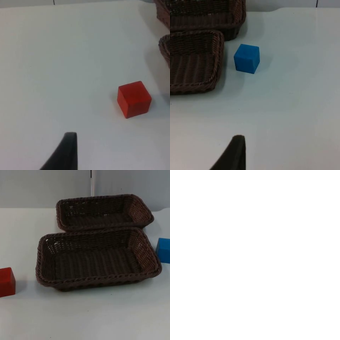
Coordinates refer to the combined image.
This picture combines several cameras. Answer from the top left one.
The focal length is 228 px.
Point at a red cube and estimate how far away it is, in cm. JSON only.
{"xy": [134, 99], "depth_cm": 43.4}
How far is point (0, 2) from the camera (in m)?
0.737
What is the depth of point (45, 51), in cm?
61.2
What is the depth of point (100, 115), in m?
0.473
